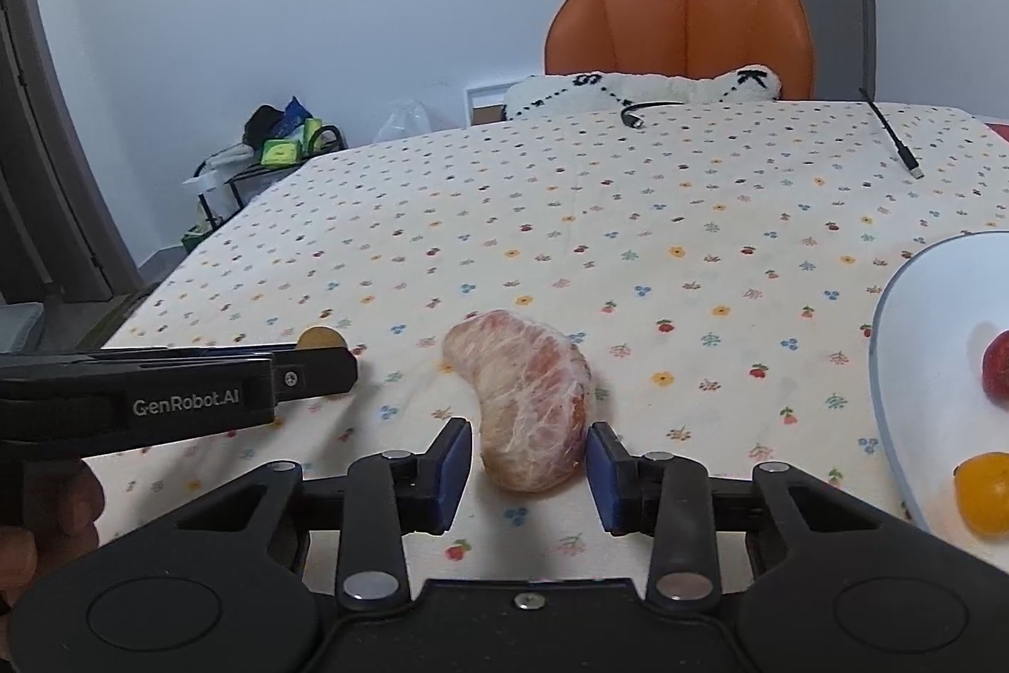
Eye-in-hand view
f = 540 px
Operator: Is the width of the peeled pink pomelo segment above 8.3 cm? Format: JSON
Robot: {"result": false}
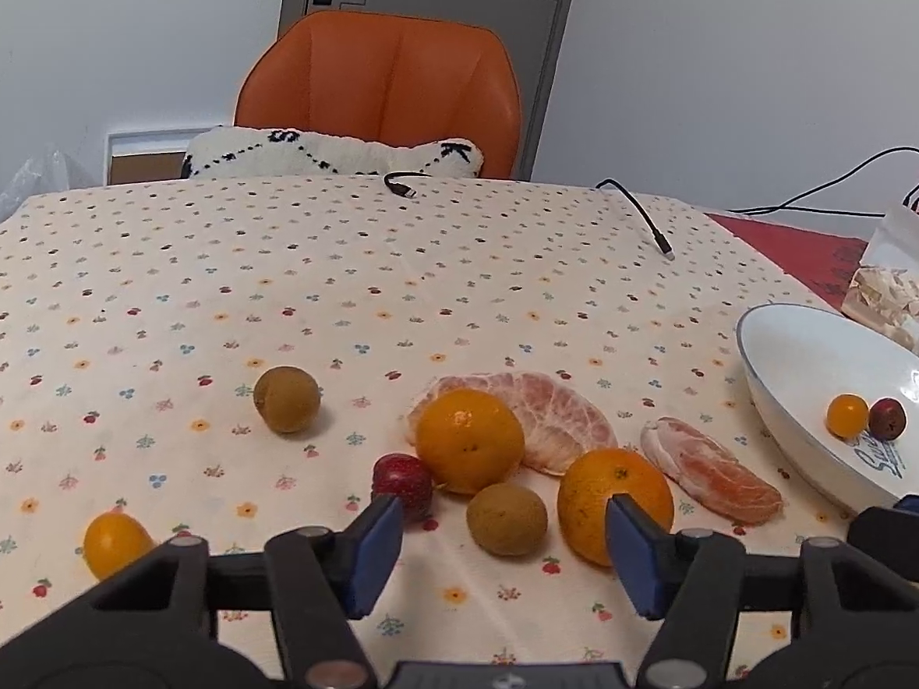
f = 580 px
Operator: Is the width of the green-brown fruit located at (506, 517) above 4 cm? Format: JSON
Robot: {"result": false}
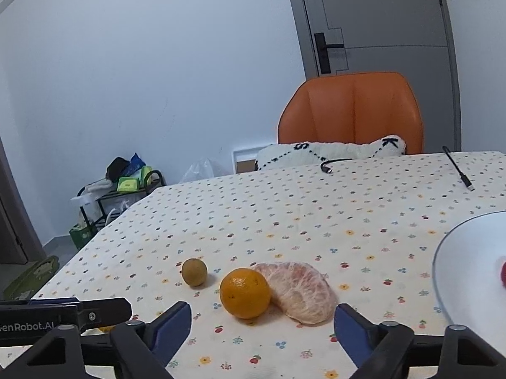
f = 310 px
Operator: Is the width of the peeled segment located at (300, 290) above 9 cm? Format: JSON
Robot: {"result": false}
